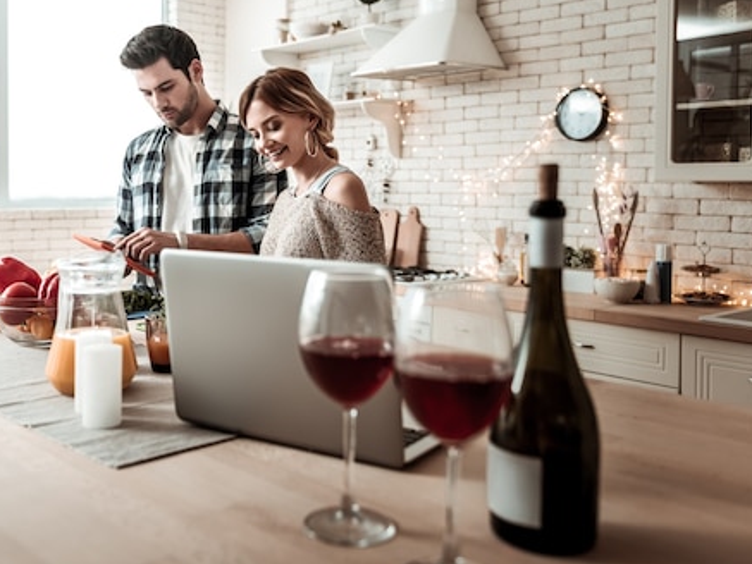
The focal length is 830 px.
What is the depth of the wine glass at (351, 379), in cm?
72.9
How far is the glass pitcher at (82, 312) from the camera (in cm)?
126.9
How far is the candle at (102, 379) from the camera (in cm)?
111.2
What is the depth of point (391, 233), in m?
4.750
